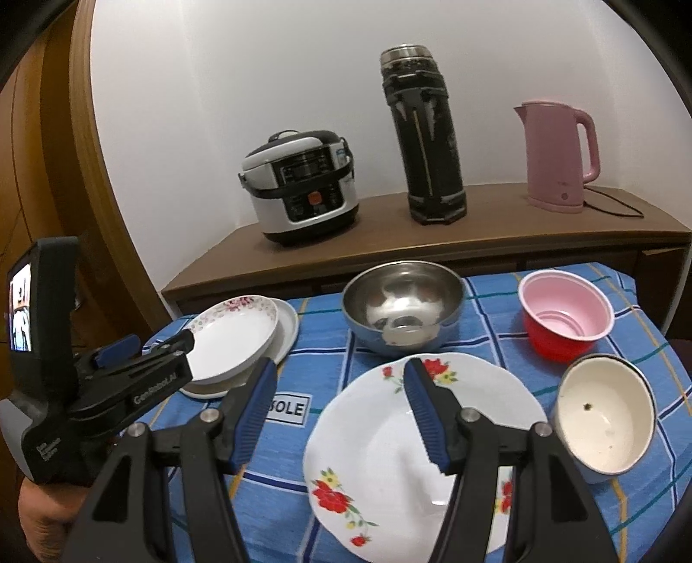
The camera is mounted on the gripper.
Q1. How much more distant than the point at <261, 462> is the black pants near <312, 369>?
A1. I can't spot any black pants.

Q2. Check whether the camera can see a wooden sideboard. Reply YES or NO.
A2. YES

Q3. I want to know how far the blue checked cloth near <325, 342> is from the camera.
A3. 30.7 centimetres

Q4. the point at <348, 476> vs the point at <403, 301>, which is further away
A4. The point at <403, 301>

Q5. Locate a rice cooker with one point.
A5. <303, 186>

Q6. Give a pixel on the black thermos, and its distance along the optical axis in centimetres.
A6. <426, 139>, 33.8 centimetres

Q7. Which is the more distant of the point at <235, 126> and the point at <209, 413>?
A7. The point at <235, 126>

